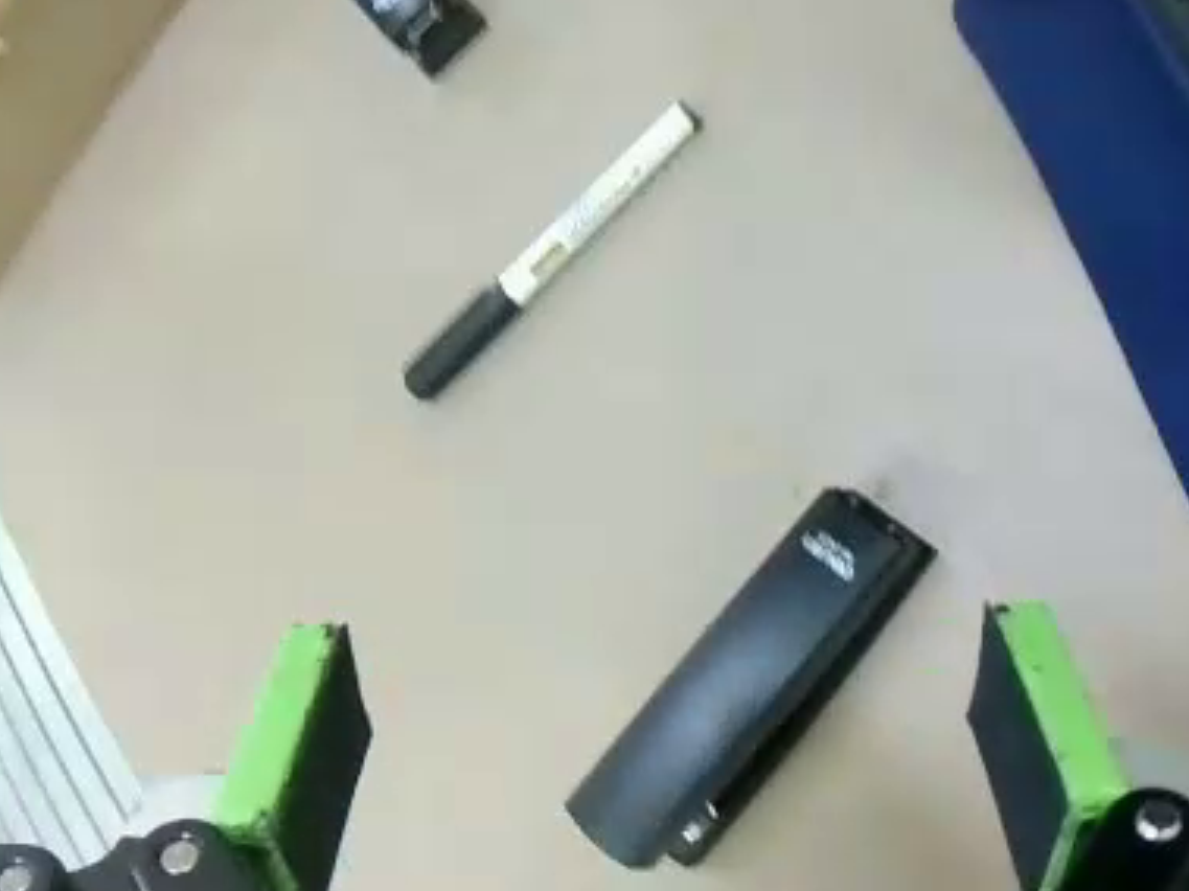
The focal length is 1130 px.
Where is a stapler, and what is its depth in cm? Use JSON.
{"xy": [745, 676], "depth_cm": 28.1}
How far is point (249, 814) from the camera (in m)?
0.101
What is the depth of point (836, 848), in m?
0.296
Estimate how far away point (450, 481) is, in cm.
38.5
